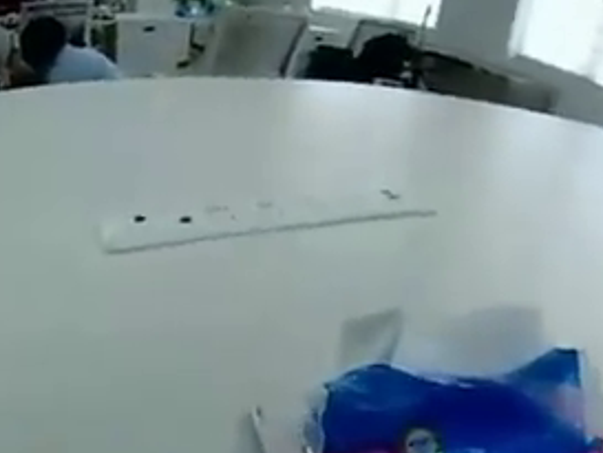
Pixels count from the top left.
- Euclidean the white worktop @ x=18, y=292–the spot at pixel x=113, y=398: 4.1 inches
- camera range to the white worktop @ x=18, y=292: 9.3 inches
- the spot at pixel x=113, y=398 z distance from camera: 7.3 inches
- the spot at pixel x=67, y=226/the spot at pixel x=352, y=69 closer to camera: The spot at pixel x=67, y=226
